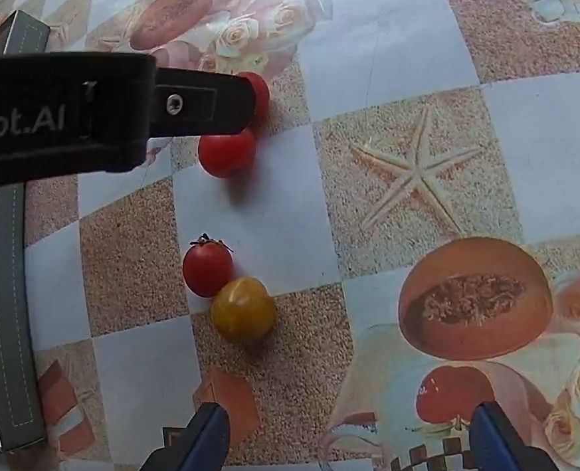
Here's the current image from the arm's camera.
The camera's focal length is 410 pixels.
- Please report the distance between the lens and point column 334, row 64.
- roughly 15 cm
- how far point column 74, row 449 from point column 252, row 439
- roughly 12 cm
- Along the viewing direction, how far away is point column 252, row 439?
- roughly 14 cm
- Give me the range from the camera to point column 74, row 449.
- roughly 18 cm
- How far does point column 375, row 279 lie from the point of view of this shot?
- roughly 14 cm
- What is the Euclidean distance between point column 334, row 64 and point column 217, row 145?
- roughly 6 cm
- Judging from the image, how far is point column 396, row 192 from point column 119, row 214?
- roughly 13 cm
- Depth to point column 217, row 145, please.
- roughly 15 cm
